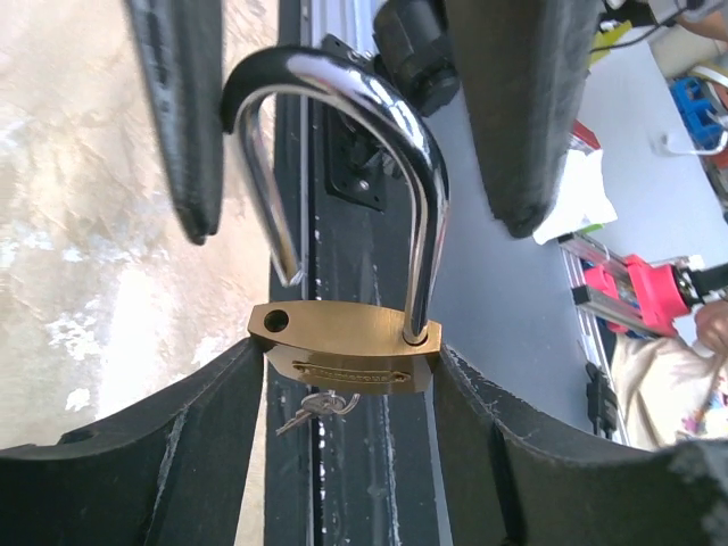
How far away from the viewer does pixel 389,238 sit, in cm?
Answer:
Approximately 42.8cm.
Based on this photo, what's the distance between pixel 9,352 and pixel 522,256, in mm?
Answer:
About 580mm.
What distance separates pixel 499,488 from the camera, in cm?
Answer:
7.1cm.
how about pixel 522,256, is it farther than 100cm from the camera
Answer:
Nope
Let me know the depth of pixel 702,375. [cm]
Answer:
The depth is 84.1cm.
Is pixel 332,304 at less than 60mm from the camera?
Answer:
Nope
